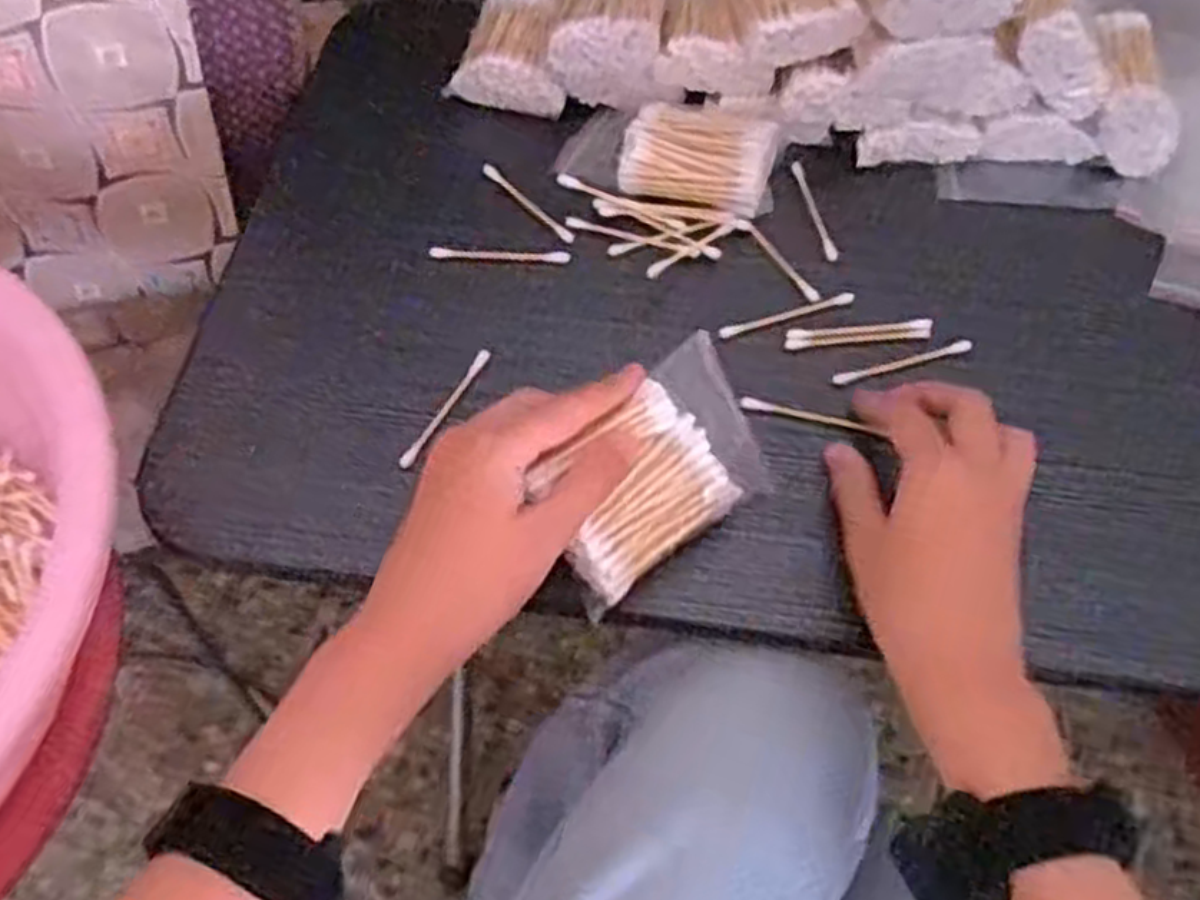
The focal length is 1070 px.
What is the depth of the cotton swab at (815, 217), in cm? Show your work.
Edges: (794, 160), (835, 262)
True size ≈ 5.7 cm
Size in the image = √((835 − 794)² + (262 − 160)²) = 110 px
Depth = focal length × true size / size in the image = 1070 × 5.7 / 110 = 55.4 cm
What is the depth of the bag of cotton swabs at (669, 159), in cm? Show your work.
Edges: (557, 155), (770, 197)
True size ≈ 11.4 cm
Size in the image = √((770 − 557)² + (197 − 155)²) = 217 px
Depth = focal length × true size / size in the image = 1070 × 11.4 / 217 = 56.2 cm
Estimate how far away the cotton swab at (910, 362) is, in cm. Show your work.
Edges: (831, 383), (973, 344)
True size ≈ 6.8 cm
Size in the image = √((973 − 831)² + (383 − 344)²) = 147 px
Depth = focal length × true size / size in the image = 1070 × 6.8 / 147 = 49.5 cm
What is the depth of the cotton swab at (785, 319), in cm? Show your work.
Edges: (715, 337), (855, 297)
True size ≈ 7.0 cm
Size in the image = √((855 − 715)² + (337 − 297)²) = 146 px
Depth = focal length × true size / size in the image = 1070 × 7.0 / 146 = 51.3 cm
